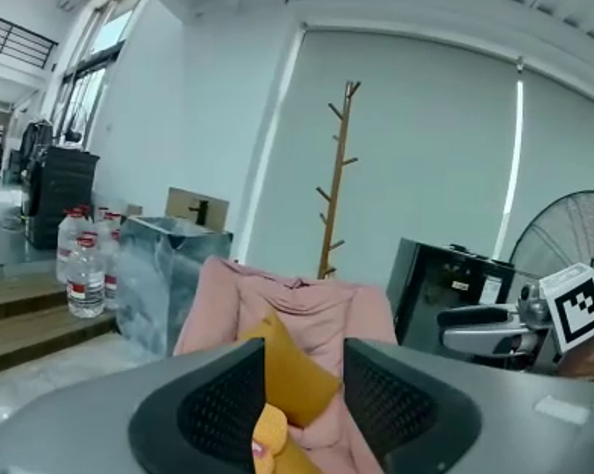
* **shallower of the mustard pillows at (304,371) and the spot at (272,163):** mustard pillows at (304,371)
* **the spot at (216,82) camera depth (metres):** 1.5
